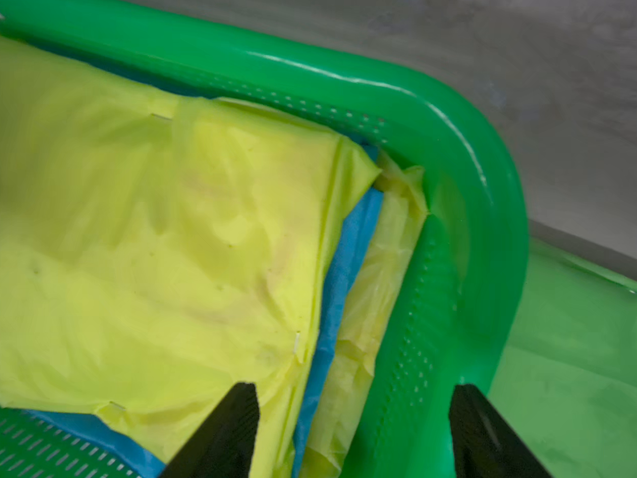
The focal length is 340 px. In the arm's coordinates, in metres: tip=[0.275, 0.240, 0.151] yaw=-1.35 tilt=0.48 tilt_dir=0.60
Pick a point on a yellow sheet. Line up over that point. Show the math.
Yellow sheet: at (157, 208)
Where the gripper would land: (392, 296)
Error right in the picture: about -0.113 m
Error up in the picture: about 0.050 m
Picture right, in the arm's axes = (cos(yaw), sin(yaw)) = (cos(-1.35), sin(-1.35)) = (0.219, -0.976)
Picture up, in the arm's axes = (-sin(yaw), cos(yaw)) = (0.976, 0.219)
Move = error right * picture right + error up * picture up = -0.113 * (0.219, -0.976) + 0.050 * (0.976, 0.219) = (0.024, 0.121) m
New position = tip + move = (0.275, 0.240) + (0.024, 0.121) = (0.299, 0.361) m
Distance to move = sqrt(0.024^2 + 0.121^2) = 0.123 m
Already lined up (within 0.02 m)? 0.123 >= 0.02, so no
